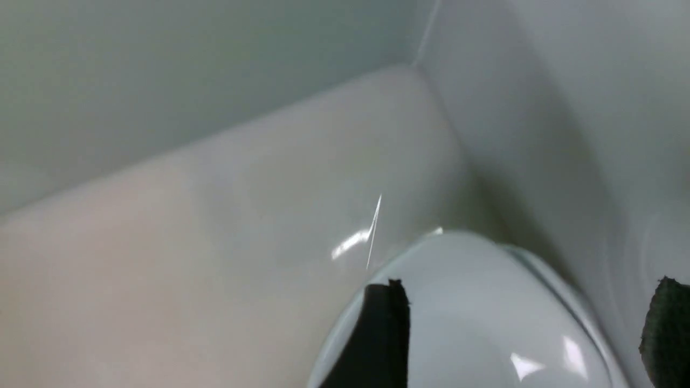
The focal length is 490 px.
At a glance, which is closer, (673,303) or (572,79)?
(673,303)

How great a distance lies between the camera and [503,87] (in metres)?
0.24

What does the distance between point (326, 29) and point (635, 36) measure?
147 millimetres

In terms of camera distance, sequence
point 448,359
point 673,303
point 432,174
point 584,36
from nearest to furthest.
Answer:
point 673,303, point 584,36, point 448,359, point 432,174

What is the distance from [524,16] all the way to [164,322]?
230mm

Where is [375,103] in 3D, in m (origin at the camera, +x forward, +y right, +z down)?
(0.298, 0.018, -0.059)

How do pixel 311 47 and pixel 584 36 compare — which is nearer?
pixel 584 36

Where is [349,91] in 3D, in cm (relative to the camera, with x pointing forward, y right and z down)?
(29.9, 0.1, -6.7)

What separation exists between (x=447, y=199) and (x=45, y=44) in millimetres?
208

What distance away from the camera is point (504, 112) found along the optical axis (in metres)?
0.25

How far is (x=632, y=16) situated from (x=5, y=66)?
0.23 meters

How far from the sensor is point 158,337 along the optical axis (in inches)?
10.03

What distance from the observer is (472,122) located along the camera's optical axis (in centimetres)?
27.7

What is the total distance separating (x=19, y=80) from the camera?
0.20 meters

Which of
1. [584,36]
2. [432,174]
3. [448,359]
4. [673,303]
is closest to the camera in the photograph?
[673,303]

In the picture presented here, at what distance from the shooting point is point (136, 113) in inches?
9.89

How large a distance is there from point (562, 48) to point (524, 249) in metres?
0.12

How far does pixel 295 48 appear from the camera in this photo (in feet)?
0.85

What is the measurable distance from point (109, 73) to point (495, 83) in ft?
0.60

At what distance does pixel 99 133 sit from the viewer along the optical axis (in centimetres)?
25.2

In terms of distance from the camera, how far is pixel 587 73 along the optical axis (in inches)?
7.57

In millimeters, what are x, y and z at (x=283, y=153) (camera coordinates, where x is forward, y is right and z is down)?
(286, -37, -28)

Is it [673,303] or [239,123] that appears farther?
[239,123]
